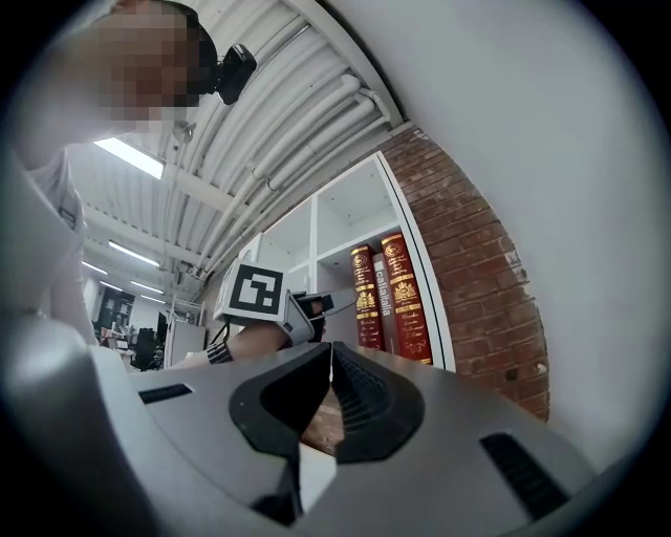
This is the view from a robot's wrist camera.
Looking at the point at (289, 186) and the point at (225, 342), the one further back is the point at (289, 186).
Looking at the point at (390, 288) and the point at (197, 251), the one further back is the point at (197, 251).
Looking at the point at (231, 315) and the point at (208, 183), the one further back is the point at (208, 183).
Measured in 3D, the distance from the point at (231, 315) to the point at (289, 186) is 1341 mm.
